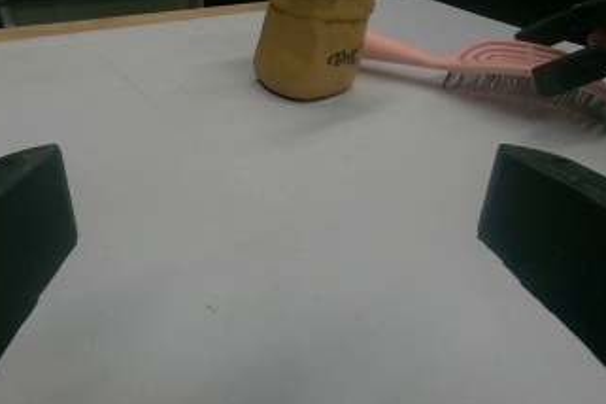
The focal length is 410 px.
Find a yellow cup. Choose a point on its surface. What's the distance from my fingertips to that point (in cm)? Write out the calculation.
Where the fingertips would meet: at (275, 167), depth ≈ 10.8 cm
Yellow cup: at (308, 55), depth ≈ 28.4 cm
Forward = object depth - fingertip depth = 28.4 - 10.8 = 17.6 cm
Right of the fingertips ≈ 3.1 cm
Down from the fingertips ≈ -8.6 cm
Distance = √(forward² + right² + down²) = √(17.6² + 3.1² + (-8.6)²) = 19.8 cm
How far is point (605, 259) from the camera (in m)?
0.065
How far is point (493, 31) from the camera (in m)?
0.516
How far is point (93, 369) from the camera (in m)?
0.133
